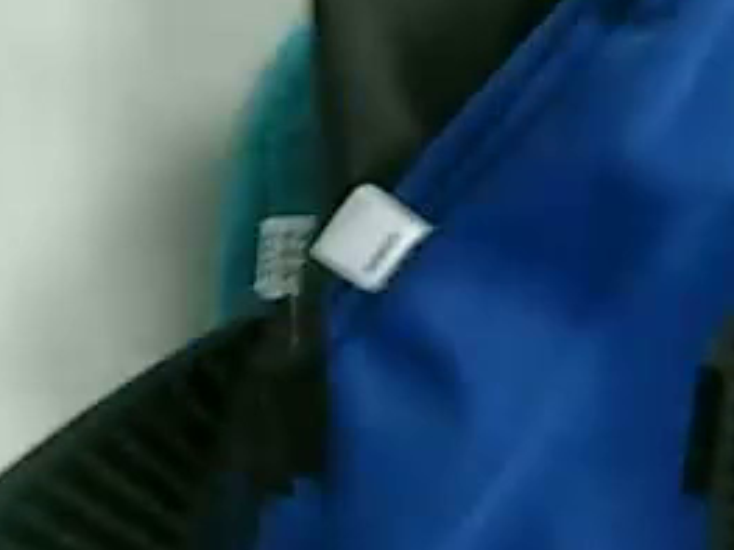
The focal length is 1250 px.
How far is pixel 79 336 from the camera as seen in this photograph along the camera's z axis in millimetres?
273

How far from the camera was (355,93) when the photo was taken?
0.643ft

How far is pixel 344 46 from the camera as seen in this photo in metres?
0.20

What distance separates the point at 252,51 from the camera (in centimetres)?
27.3

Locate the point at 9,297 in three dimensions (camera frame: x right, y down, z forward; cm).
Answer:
(-7.6, 0.5, 27.1)

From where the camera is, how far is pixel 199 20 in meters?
0.27

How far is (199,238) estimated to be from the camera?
0.27 m

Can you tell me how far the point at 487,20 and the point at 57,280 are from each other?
120 millimetres

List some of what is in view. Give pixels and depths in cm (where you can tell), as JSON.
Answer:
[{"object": "teal shirt", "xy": [263, 177], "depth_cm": 25.4}, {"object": "small white tag", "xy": [369, 241]}, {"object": "black shirt", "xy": [436, 6], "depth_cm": 19.7}]

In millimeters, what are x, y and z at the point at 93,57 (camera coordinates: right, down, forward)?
(-59, -47, 270)

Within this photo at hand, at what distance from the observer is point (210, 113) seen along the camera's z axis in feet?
0.89

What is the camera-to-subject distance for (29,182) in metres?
0.27

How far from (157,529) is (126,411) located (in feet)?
0.05
